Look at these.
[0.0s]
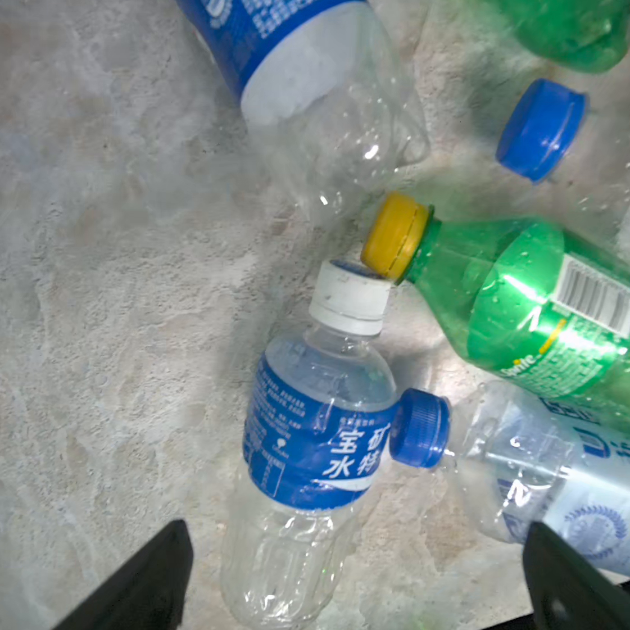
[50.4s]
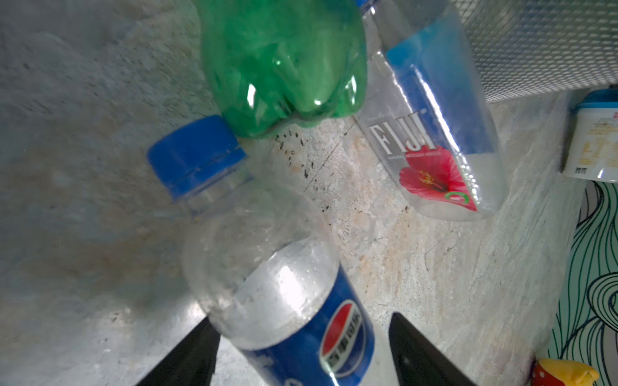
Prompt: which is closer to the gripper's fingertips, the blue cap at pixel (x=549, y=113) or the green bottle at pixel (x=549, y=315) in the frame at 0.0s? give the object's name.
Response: The green bottle.

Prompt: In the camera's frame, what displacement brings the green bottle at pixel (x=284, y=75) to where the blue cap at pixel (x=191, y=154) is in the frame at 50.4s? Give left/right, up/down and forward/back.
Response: 3.0 centimeters to the left, then 2.4 centimeters down, then 0.1 centimeters forward.

